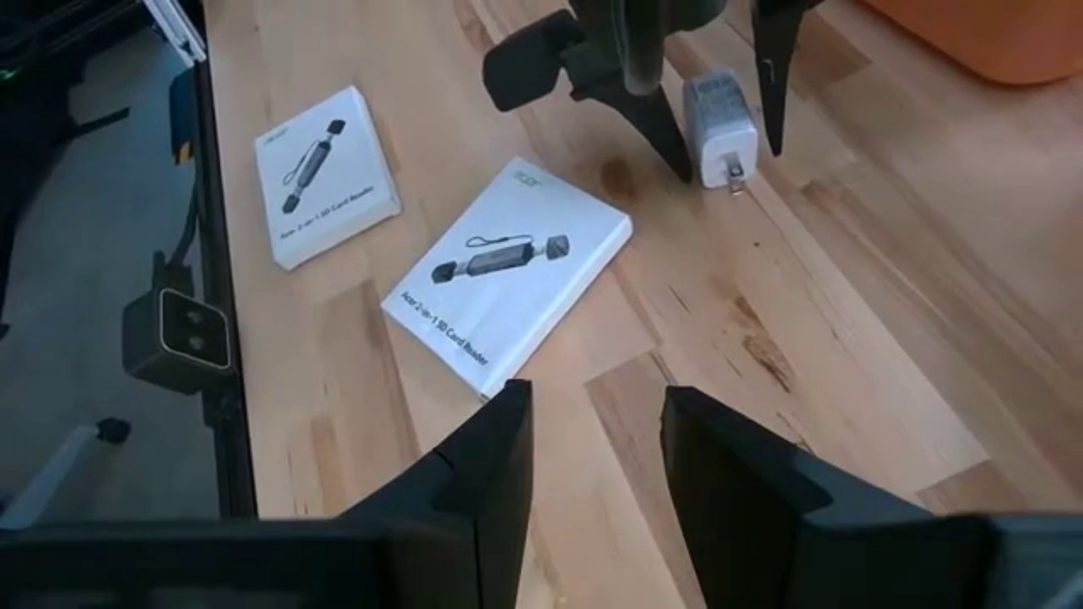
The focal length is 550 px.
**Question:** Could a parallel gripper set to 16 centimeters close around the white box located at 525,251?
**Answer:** yep

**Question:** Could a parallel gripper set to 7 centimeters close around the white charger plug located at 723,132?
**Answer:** yep

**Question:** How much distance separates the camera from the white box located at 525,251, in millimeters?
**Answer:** 289 millimeters

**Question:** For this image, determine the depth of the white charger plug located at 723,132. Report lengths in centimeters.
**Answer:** 25.4 centimeters

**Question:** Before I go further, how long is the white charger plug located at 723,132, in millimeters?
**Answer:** 59 millimeters

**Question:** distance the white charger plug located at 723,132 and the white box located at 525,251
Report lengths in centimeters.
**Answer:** 11.2 centimeters

